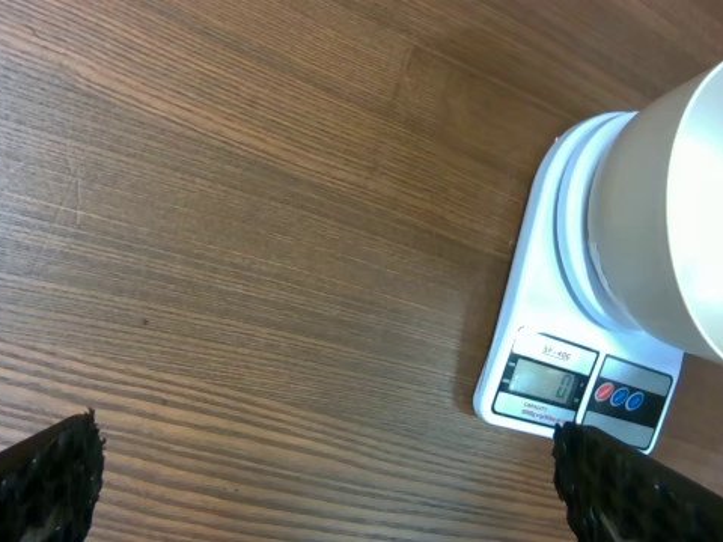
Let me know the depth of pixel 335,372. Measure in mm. The depth is 270 millimeters.
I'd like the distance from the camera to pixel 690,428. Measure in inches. Around 15.1 inches.
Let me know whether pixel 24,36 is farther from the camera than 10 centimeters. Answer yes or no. Yes.
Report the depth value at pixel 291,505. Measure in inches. I'd say 10.2 inches.
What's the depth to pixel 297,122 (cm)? 26.3 centimeters from the camera.
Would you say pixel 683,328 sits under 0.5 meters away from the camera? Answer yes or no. Yes.
